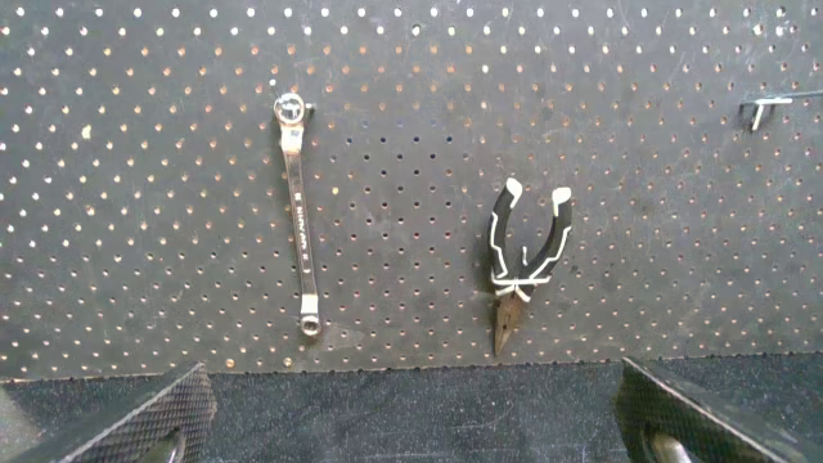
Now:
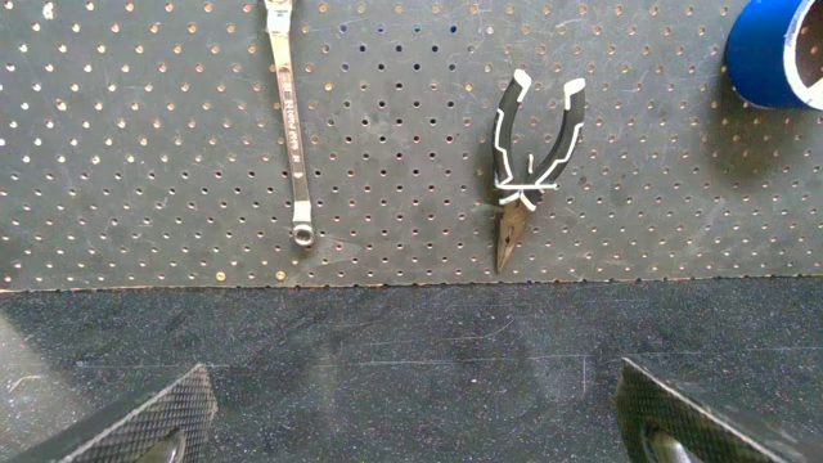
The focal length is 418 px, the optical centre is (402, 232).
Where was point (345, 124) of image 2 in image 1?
[350, 223]
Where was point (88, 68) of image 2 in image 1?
[117, 179]
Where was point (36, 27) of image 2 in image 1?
[74, 146]
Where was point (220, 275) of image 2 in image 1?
[229, 362]
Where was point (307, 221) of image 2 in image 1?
[315, 313]
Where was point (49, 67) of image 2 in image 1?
[82, 178]
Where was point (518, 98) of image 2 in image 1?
[511, 205]
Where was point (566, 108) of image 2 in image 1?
[555, 214]
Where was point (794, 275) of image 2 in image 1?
[785, 353]
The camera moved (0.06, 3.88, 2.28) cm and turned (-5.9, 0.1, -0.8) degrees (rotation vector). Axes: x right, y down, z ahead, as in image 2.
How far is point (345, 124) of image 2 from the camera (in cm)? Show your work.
Same point in image 1: (350, 223)
Lens distortion: small
With the camera's turn undone = (350, 223) rotated by (5.9, -0.1, 0.8) degrees = (349, 179)
Disparity in y = 179 - 124 = 55 px
Pixels from centre = 179 - 232 = -53 px
Depth = (focal length × move down - pixels from centre × move ahead) / disparity = (418 × 3.88 - (-53) × 2.28) / 55 = (1621.84 - (-120.84)) / 55 = 1742.68 / 55 = 31.7 cm
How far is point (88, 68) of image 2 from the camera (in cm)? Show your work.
Same point in image 1: (117, 179)
Lens distortion: small
With the camera's turn undone = (117, 179) rotated by (5.9, -0.1, 0.8) degrees = (112, 130)
Disparity in y = 130 - 68 = 62 px
Pixels from centre = 130 - 232 = -102 px
Depth = (focal length × move down - pixels from centre × move ahead) / disparity = (418 × 3.88 - (-102) × 2.28) / 62 = (1621.84 - (-232.56)) / 62 = 1854.4 / 62 = 29.9 cm
